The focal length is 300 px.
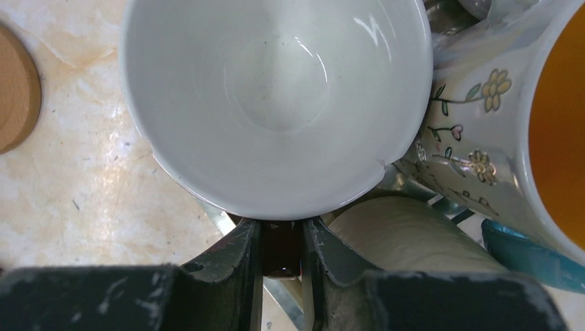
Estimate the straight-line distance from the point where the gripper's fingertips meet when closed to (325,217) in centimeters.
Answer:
5.0

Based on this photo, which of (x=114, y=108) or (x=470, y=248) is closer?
(x=470, y=248)

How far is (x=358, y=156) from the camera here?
0.13 metres

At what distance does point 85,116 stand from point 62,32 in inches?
2.04

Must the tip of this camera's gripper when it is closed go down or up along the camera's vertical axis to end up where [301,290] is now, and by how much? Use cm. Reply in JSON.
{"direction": "down", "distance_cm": 6.4}

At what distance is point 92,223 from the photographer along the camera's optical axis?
20.1 centimetres

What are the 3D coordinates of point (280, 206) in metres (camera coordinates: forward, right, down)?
(0.118, -0.005, 0.015)

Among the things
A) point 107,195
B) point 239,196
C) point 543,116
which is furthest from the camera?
point 107,195

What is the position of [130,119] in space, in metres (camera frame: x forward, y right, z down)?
(0.190, -0.104, -0.031)

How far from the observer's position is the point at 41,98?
0.19m

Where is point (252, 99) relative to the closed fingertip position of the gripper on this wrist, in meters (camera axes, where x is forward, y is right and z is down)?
(0.023, -0.019, -0.060)

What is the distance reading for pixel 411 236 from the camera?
5.35 inches

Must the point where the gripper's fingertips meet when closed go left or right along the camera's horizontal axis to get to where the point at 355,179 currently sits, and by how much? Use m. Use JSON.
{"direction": "right", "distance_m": 0.029}

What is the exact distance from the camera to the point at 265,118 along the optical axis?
0.574 feet

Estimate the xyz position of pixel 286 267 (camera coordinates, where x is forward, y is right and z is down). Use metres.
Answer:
(0.127, -0.003, 0.043)

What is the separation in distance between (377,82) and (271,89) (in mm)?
63

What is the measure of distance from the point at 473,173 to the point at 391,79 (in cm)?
5.6

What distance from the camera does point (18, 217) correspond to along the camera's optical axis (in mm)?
200

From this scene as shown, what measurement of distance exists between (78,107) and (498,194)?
22.6 centimetres

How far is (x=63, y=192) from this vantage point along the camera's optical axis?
19.7 cm

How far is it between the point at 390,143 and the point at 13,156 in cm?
23.4

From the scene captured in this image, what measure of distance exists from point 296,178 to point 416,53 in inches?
2.78

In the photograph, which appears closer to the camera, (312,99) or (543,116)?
(543,116)

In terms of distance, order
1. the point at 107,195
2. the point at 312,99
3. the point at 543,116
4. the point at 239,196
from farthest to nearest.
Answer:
the point at 107,195 → the point at 312,99 → the point at 239,196 → the point at 543,116

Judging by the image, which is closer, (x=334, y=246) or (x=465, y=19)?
(x=334, y=246)

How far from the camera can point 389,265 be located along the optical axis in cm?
12.2

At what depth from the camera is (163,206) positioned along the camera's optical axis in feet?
0.65
